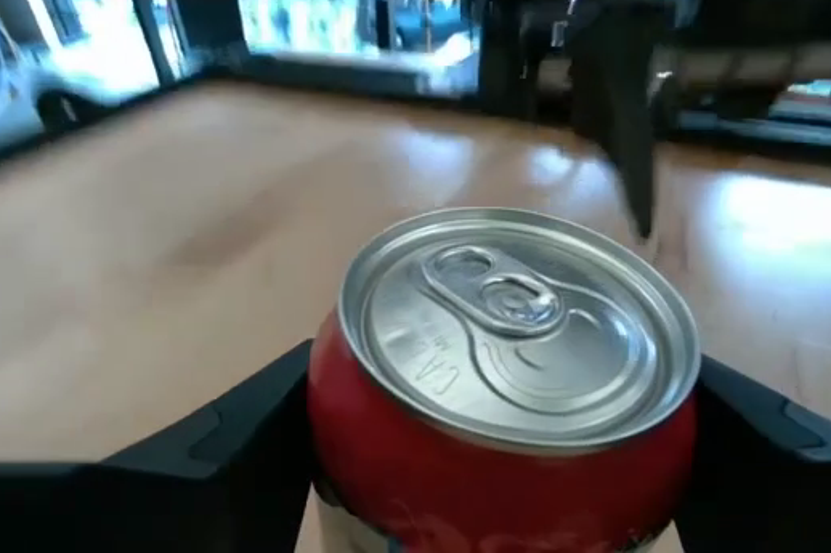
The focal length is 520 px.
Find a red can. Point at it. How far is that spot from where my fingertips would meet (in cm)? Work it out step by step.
Where the fingertips would meet: pixel (461, 361), depth ≈ 11.0 cm
Red can: pixel (507, 358), depth ≈ 7.3 cm
Forward = object depth − fingertip depth = 7.3 − 11.0 = -3.7 cm
Right of the fingertips ≈ 0.3 cm
Down from the fingertips ≈ -0.7 cm
Total distance = √(forward² + right² + down²) = √((-3.7)² + 0.3² + (-0.7)²) = 3.8 cm
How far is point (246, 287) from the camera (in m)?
0.303
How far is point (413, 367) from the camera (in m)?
0.071
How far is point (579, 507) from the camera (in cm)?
6.6
